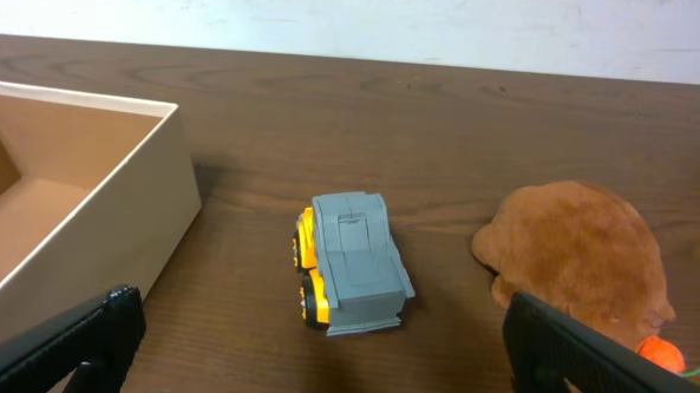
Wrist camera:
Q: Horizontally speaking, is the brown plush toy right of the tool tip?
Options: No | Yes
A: Yes
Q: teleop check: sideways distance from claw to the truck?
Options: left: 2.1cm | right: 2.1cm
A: right: 2.1cm
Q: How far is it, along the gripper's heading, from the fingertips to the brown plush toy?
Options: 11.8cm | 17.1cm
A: 11.8cm
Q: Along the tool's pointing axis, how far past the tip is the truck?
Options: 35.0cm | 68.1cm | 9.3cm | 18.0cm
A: 9.3cm
